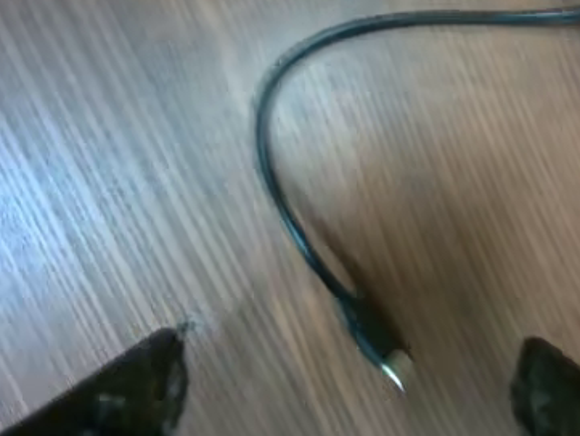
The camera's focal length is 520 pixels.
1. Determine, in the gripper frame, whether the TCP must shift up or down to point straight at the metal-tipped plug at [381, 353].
Down.
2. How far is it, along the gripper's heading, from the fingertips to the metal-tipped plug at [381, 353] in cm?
4 cm.
